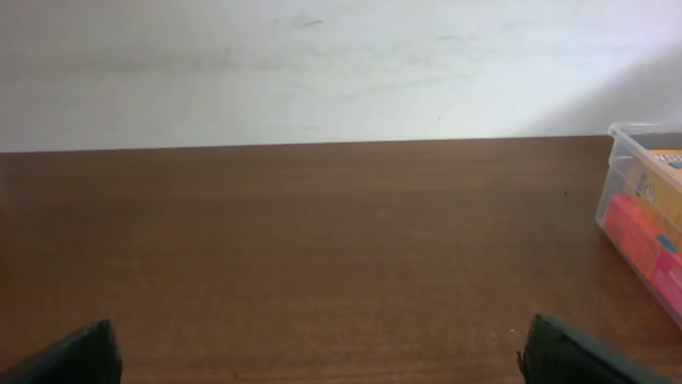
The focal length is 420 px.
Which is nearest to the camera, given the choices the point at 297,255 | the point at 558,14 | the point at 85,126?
the point at 297,255

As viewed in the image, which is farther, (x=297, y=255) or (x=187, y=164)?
(x=187, y=164)

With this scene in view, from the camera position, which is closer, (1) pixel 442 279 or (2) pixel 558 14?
(1) pixel 442 279

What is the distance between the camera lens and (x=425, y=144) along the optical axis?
0.63m

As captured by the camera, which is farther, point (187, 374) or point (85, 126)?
point (85, 126)

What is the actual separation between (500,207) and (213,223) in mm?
315

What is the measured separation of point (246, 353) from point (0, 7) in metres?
0.59

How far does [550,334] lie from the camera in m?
0.09

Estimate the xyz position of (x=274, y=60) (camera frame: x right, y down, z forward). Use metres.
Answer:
(-0.093, -0.184, 0.582)

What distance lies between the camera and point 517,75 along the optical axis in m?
0.59

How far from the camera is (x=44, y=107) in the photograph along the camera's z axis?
614 mm

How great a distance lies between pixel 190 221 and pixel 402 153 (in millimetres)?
305

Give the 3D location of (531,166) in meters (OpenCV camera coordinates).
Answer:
(0.248, -0.034, 0.555)

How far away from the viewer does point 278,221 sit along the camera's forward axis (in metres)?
0.45

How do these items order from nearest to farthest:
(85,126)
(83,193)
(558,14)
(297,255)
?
(297,255), (83,193), (558,14), (85,126)

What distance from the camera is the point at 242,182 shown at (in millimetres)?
535

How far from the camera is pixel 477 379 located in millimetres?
281

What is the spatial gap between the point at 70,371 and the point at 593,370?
93mm

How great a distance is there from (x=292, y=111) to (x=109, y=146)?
0.30 m

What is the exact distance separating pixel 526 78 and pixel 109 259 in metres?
0.57

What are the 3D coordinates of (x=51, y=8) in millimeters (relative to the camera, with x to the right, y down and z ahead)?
(-392, -248, 545)

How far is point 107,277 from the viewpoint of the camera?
378 mm

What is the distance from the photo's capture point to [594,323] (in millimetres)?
321
